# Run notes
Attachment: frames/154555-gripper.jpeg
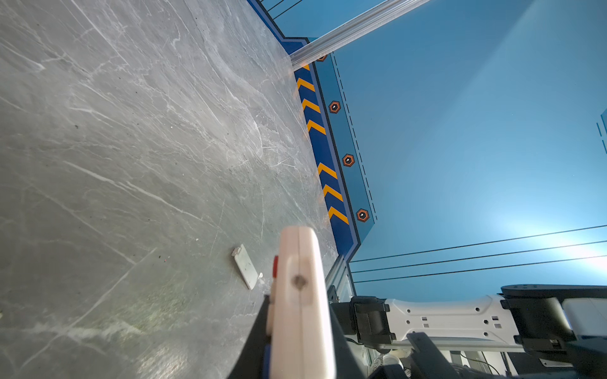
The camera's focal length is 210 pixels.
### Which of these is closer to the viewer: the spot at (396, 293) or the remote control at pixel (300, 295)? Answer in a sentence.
The closer one is the remote control at pixel (300, 295).

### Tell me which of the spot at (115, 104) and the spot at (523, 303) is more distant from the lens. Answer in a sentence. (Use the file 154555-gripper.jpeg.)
It would be the spot at (523, 303).

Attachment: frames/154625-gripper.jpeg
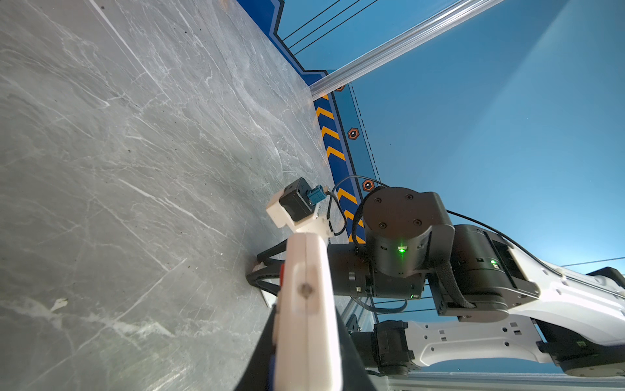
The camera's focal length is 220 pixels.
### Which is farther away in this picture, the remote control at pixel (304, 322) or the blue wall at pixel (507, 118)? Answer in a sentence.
The blue wall lies farther out.

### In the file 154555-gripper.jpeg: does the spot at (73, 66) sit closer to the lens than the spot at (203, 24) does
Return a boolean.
true

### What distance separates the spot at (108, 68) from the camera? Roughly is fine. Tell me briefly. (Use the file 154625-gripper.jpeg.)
21 cm from the camera.

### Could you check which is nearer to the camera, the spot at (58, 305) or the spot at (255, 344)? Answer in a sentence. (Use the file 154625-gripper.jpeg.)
The spot at (58, 305) is closest.

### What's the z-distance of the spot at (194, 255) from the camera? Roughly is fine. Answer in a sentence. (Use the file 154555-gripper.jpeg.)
The depth is 23 cm.

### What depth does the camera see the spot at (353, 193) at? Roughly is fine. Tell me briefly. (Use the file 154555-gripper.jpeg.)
About 80 cm from the camera.

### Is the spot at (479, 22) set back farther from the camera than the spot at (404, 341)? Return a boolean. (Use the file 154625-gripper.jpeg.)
true

